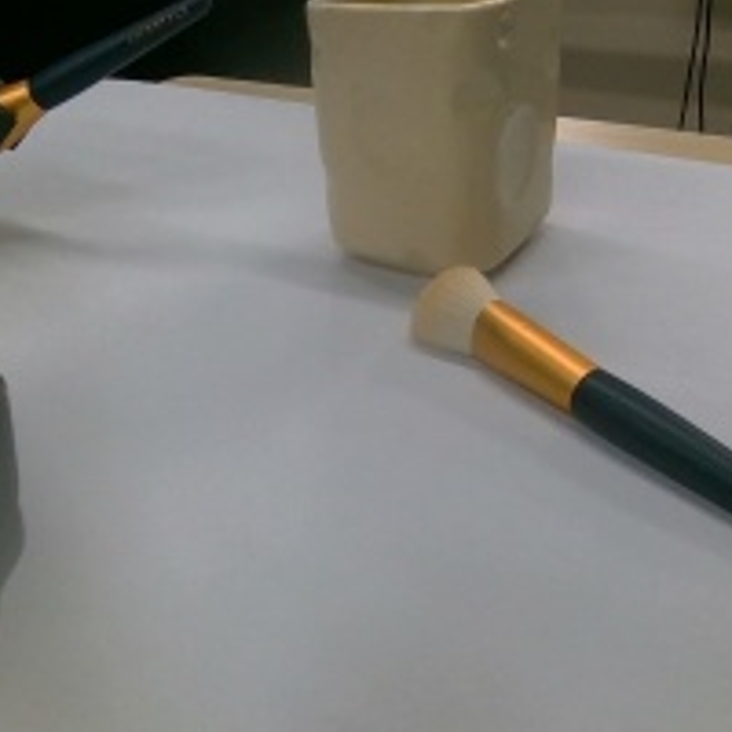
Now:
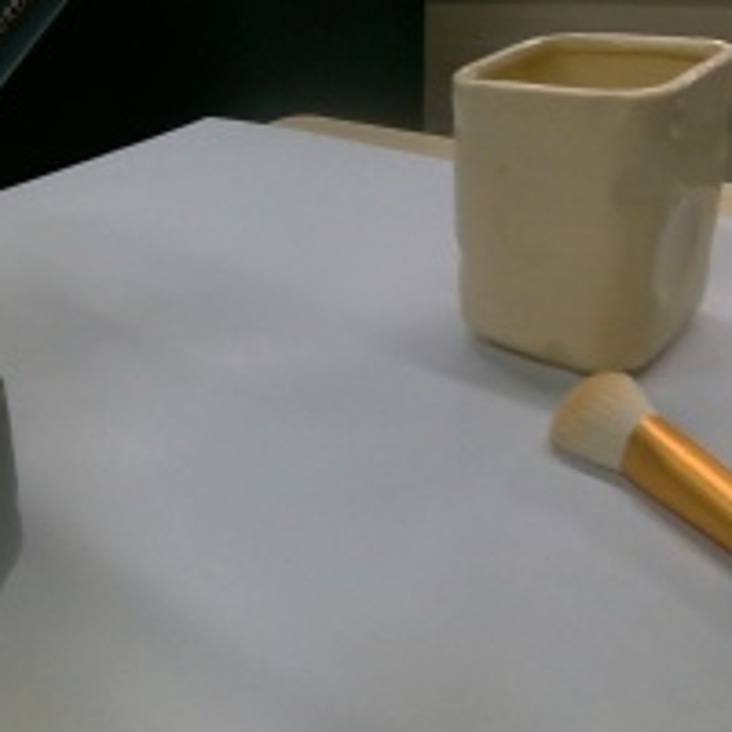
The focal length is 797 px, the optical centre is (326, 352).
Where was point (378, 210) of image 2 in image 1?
[259, 153]
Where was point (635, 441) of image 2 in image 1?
[480, 322]
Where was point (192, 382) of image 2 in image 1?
[77, 312]
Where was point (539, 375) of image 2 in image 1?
[404, 283]
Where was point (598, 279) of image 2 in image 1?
[447, 186]
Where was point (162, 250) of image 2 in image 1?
[47, 200]
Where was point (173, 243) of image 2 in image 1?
[58, 193]
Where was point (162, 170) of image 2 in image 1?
[46, 128]
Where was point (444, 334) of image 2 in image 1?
[318, 256]
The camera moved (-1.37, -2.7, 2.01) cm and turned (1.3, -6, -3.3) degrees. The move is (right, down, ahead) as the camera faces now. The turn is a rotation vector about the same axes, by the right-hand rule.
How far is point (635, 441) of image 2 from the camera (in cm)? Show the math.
In image 1: (480, 322)
Lens distortion: small
With the camera's turn undone = (480, 322) rotated by (-1.3, 6, 3.3) degrees = (570, 351)
Parallax in y = 351 - 441 = -90 px
Pixels from centre = 351 - 352 = -1 px
Depth = (focal length × move down - pixels from centre × move ahead) / parallax = (797 × (-2.7) - (-1) × 2.01) / (-90) = (-2151.9 - (-2.01)) / (-90) = -2149.89 / (-90) = 23.9 cm
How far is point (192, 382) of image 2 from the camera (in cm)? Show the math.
In image 1: (77, 312)
Lens distortion: small
With the camera's turn undone = (77, 312) rotated by (-1.3, 6, 3.3) degrees = (168, 319)
Parallax in y = 319 - 382 = -63 px
Pixels from centre = 319 - 352 = -33 px
Depth = (focal length × move down - pixels from centre × move ahead) / parallax = (797 × (-2.7) - (-33) × 2.01) / (-63) = (-2151.9 - (-66.33)) / (-63) = -2085.57 / (-63) = 33.1 cm
